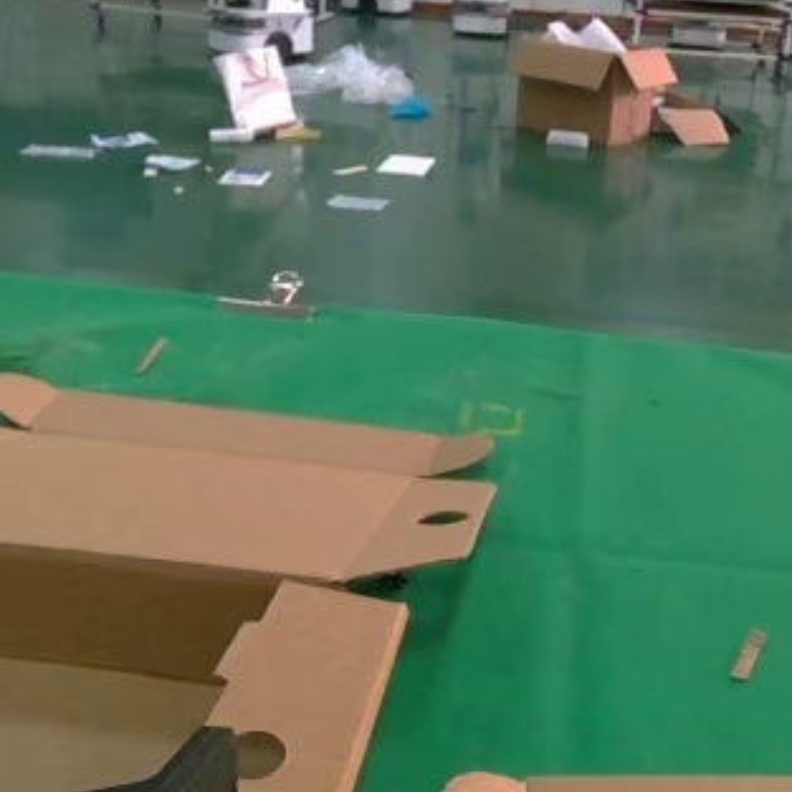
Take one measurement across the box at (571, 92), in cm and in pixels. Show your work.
Real size: about 56.3 cm
Endpoints: (519, 87), (653, 100)
Apparent size = sqrt((653 - 519)^2 + (100 - 87)^2) = 135 px
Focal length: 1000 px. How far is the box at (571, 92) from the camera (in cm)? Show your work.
Depth = focal length * real size / apparent size = 1000 * 56.3 / 135 = 417.0 cm
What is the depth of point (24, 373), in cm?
63.7
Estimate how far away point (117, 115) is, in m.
4.073
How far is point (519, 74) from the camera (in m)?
4.097
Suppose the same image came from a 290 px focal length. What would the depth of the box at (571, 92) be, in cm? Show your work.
Depth = focal length * real size / apparent size = 290 * 56.3 / 135 = 120.9 cm
